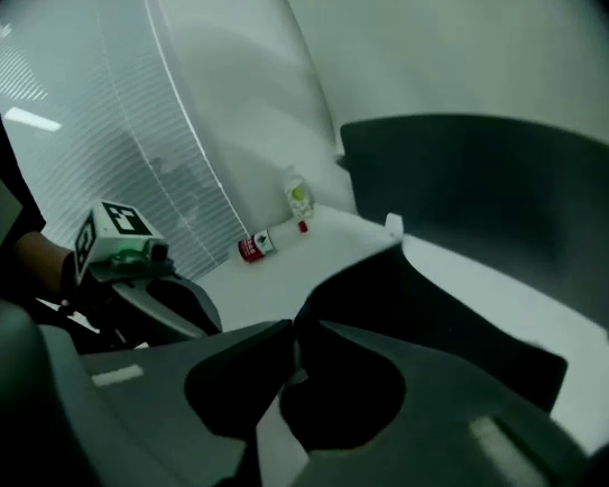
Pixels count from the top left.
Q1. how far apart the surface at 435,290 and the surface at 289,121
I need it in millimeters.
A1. 586 mm.

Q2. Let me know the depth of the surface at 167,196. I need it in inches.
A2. 15.5 in.

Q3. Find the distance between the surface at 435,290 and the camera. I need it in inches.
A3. 9.3 in.

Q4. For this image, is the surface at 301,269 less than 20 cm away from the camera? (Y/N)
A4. N.

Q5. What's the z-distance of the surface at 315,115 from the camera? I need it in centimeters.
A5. 49.7 cm.

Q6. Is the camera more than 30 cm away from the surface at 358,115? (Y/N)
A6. Y.

